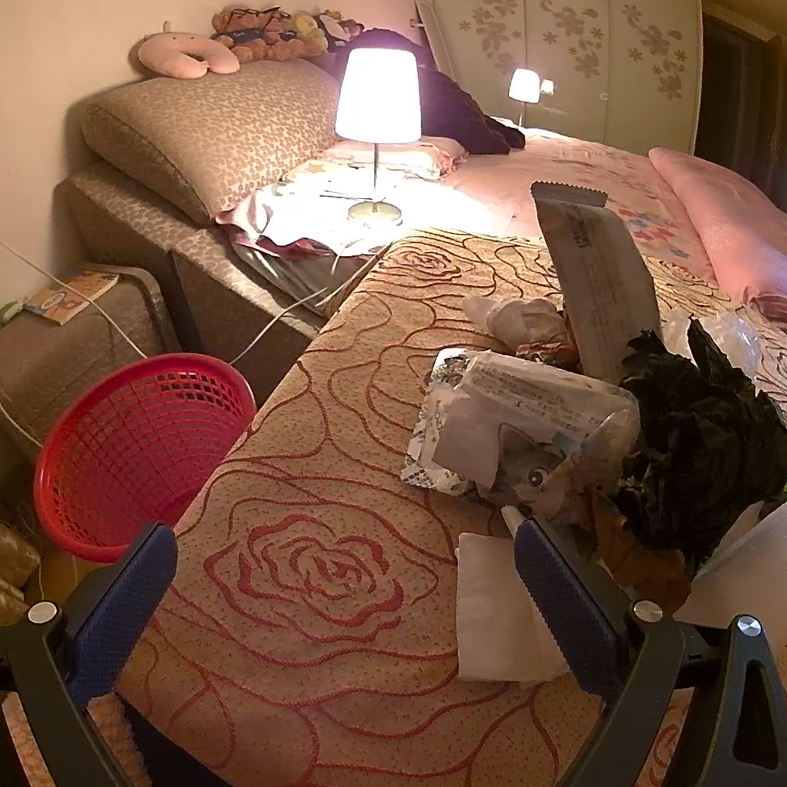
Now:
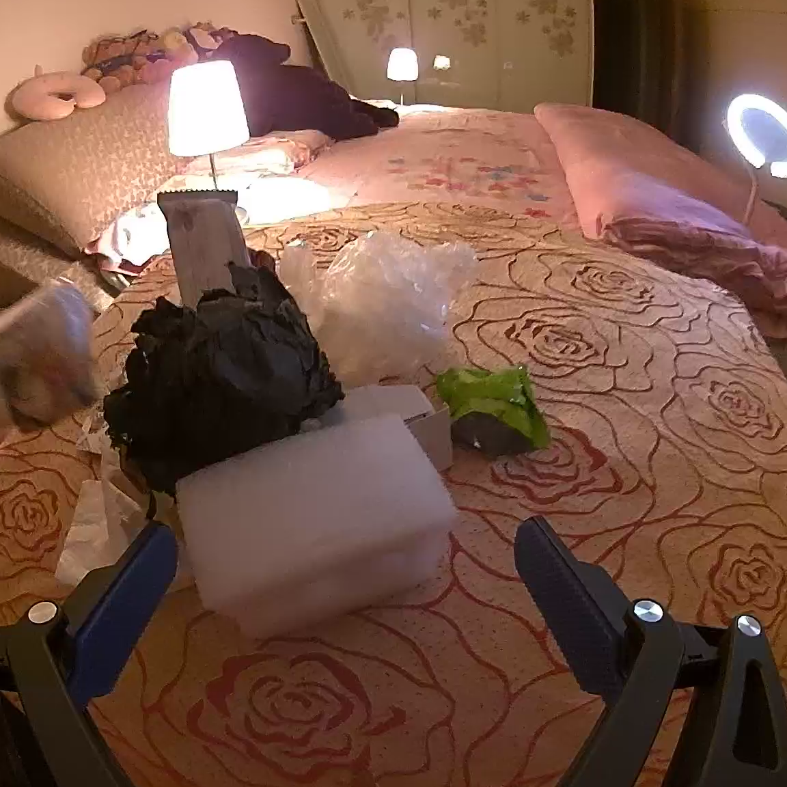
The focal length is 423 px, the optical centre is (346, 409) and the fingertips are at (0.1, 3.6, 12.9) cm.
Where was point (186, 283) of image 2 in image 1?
[585, 317]
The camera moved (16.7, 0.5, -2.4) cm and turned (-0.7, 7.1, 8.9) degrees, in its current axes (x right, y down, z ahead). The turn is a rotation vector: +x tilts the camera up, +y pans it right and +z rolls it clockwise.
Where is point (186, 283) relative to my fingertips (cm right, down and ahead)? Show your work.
Match in image 1: (585, 317)
Lens distortion: too large to triangulate
Depth by eye ≈ 20.2 cm
Right of the camera ≈ -8.4 cm
Down from the camera ≈ -6.6 cm
Offset = (right, down, depth) - fingertips = (-8.4, -6.6, 20.2) - (0.1, 3.6, 12.9) = (-8.5, -10.2, 7.3) cm
Is that point where the fingertips would close? no
